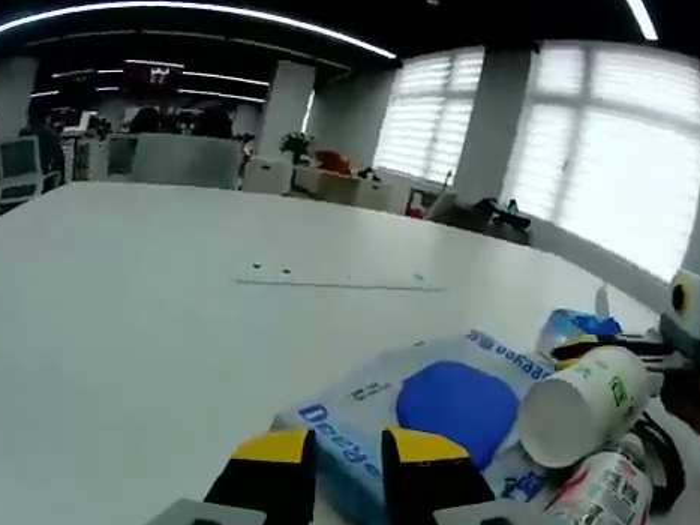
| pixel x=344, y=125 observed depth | 545.8 cm |
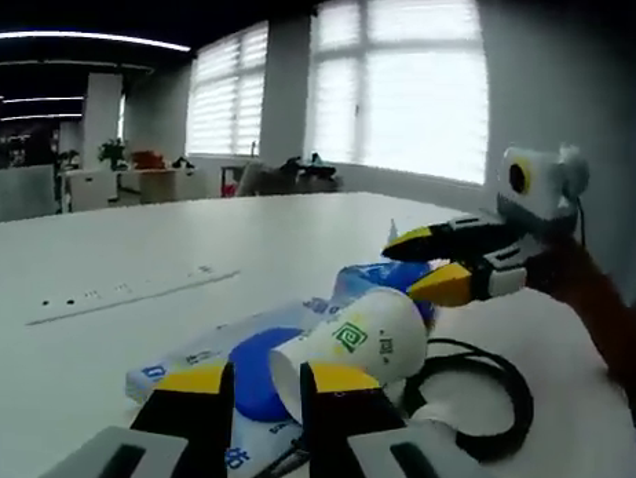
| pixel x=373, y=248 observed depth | 62.2 cm |
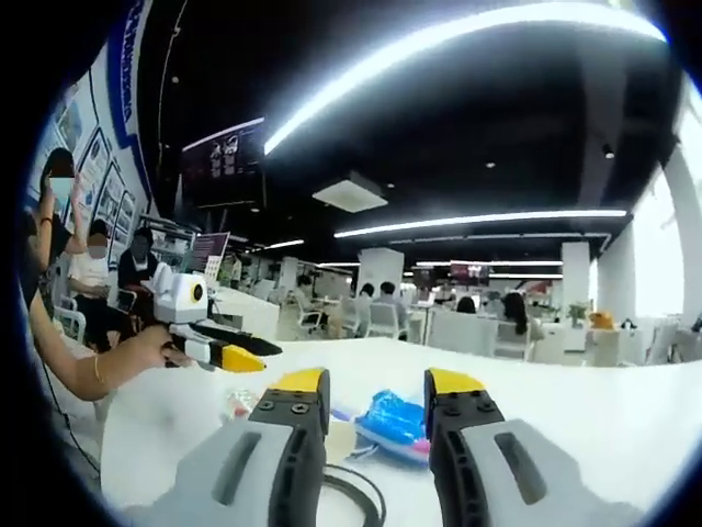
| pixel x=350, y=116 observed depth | 236.0 cm |
